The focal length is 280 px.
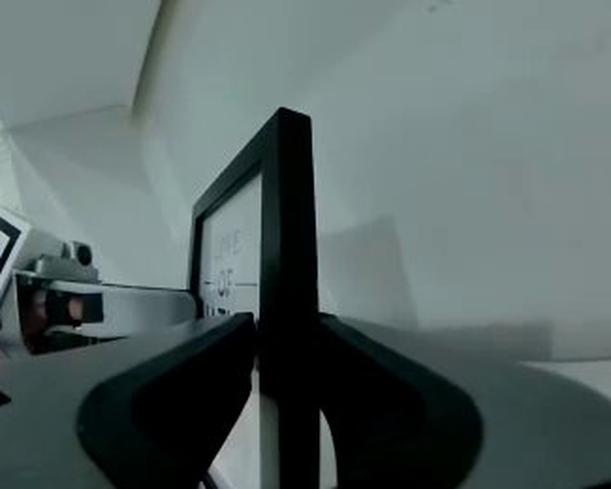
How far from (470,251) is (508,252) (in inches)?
0.81

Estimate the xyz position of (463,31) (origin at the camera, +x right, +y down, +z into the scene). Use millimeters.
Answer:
(77, -94, 100)

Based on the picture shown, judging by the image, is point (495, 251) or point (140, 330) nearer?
point (495, 251)

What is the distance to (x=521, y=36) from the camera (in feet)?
0.279

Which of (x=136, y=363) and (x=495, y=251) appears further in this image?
(x=495, y=251)

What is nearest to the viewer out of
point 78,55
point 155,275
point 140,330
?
point 140,330

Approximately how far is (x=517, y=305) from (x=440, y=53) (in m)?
0.140

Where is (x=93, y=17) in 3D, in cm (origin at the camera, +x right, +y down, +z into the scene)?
(-24.9, -25.0, 20.7)

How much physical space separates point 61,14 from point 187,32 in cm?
15.1

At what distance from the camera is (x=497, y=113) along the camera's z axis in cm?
11.0

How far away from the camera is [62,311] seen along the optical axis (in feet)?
0.504

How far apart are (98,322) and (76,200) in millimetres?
351

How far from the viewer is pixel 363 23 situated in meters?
0.129

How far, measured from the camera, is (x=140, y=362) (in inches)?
2.69

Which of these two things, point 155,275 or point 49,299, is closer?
point 49,299

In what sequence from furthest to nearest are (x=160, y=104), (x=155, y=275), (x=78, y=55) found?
(x=155, y=275)
(x=160, y=104)
(x=78, y=55)

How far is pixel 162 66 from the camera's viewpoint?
0.326 m

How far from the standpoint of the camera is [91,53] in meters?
0.262

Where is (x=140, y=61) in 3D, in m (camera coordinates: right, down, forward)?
(-0.257, -0.273, 0.333)

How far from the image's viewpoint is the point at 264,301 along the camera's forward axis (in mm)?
108

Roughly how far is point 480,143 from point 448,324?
116 millimetres

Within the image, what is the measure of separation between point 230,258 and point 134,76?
17.09 inches

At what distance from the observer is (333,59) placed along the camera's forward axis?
0.155 metres
